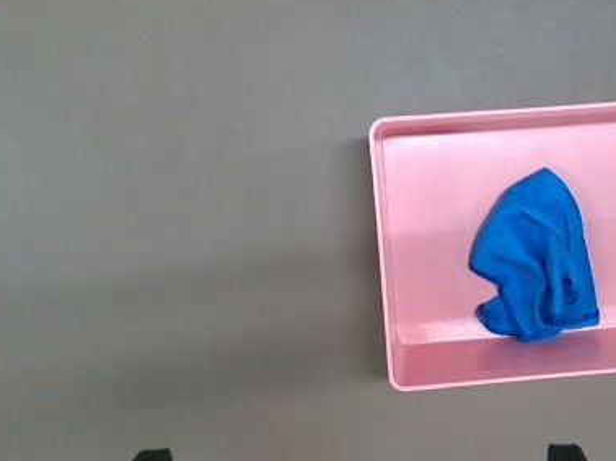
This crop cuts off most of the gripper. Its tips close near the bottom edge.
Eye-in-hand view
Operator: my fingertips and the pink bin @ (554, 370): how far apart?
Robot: 0.445 metres
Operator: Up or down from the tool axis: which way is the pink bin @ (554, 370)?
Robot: down
